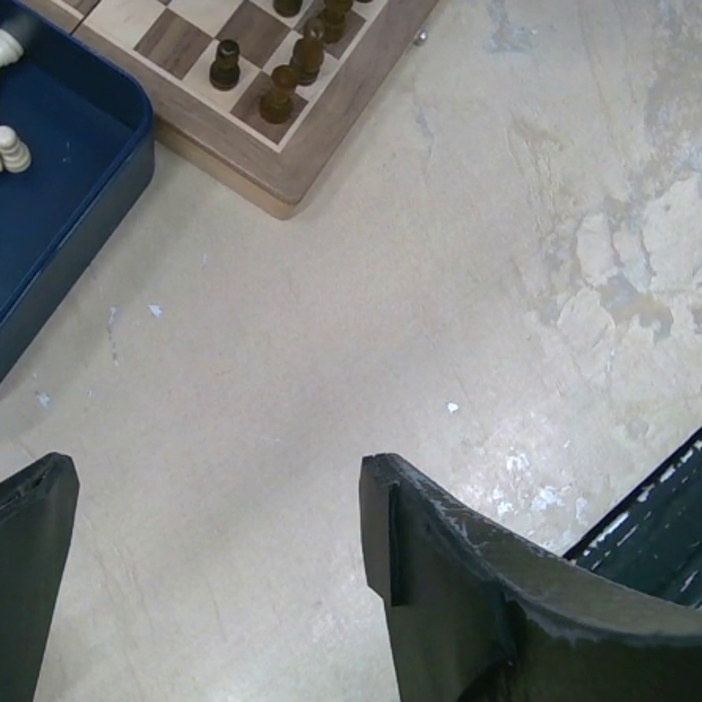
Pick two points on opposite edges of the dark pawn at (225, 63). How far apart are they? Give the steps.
Physical size ≈ 2.4 cm
Endpoints: (225, 40), (225, 90)
Size in pixels = 90 − 40 = 50 px
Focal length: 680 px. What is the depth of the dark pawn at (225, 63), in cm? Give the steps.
Depth = focal length × physical size / size in pixels = 680 × 2.4 / 50 = 32.6 cm
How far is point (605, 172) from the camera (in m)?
0.400
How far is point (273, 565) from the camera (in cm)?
33.6
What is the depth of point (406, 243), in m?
0.375
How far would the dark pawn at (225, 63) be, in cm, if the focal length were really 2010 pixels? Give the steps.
Depth = focal length × physical size / size in pixels = 2010 × 2.4 / 50 = 96.5 cm
